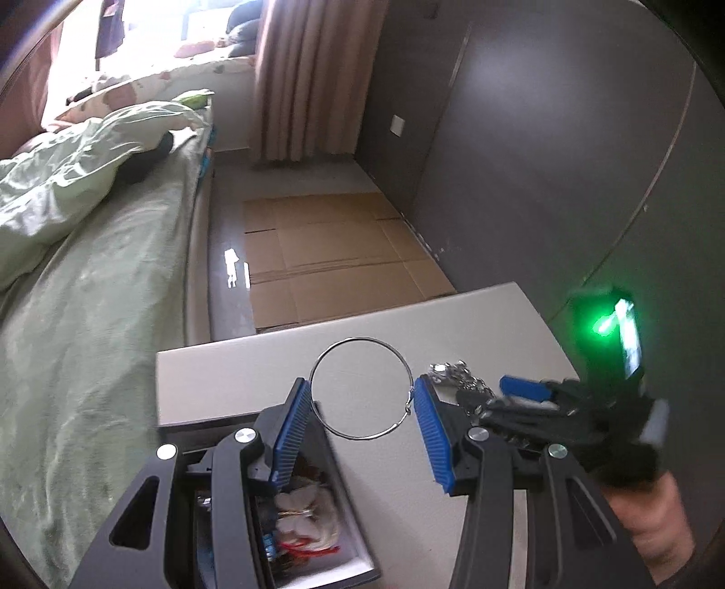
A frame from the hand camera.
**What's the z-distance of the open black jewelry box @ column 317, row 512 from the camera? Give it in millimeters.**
143 millimetres

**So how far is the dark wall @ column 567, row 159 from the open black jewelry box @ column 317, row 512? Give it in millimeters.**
797 millimetres

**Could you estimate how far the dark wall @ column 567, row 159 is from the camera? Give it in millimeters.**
466 millimetres

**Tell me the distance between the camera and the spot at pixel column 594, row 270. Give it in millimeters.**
485 millimetres

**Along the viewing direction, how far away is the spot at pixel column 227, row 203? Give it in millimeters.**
1090 millimetres

